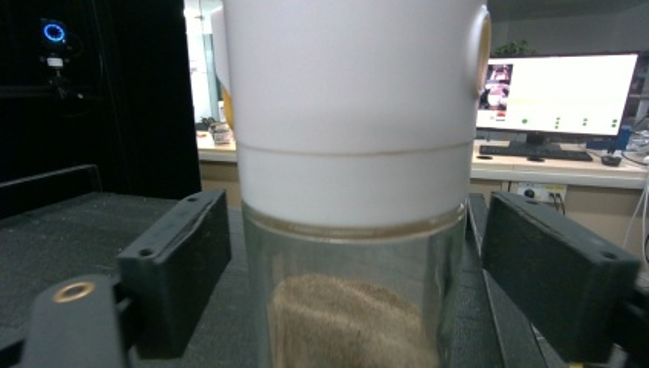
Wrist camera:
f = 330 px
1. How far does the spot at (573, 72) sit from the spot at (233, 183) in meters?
Best guess: 1.626 metres.
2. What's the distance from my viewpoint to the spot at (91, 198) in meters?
About 0.333 metres from the camera.
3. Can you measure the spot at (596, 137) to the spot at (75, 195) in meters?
roughly 1.806 metres
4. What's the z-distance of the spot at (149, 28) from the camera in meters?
It's roughly 1.194 metres from the lens.
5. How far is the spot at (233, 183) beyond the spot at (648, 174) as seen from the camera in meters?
0.567 metres, approximately.
